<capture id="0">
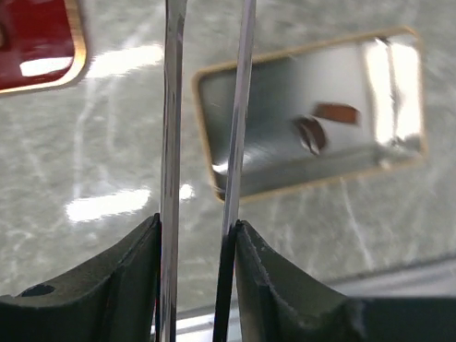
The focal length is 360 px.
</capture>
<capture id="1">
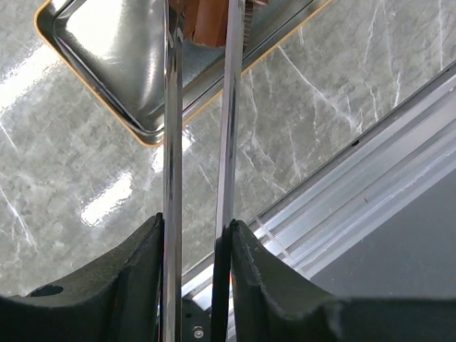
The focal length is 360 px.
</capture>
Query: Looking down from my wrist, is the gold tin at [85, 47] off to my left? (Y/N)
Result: Y
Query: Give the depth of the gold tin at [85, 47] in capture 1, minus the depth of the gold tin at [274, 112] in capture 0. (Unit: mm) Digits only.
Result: -73
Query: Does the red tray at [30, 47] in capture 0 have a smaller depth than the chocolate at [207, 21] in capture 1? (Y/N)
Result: N
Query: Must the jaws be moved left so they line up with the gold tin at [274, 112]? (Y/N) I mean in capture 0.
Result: N
